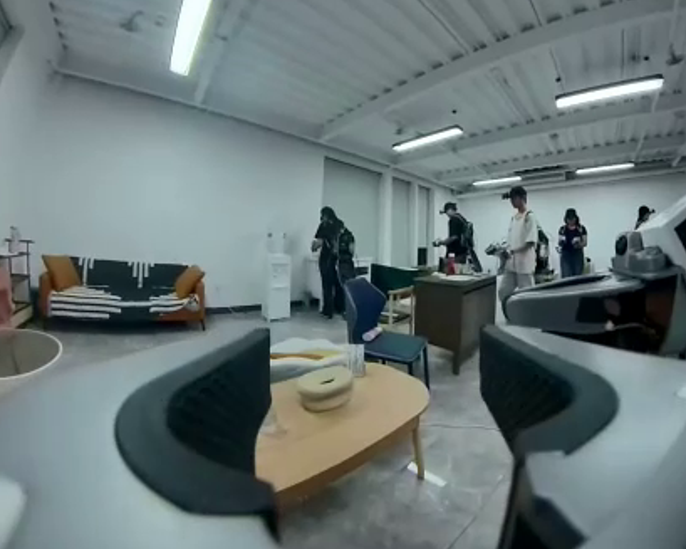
distance the table at column 356, row 440 to the surface at column 549, row 158: 5.69 m
the table at column 356, row 440 distance from viewpoint: 0.78 m
depth to the surface at column 492, row 172: 4.49 m
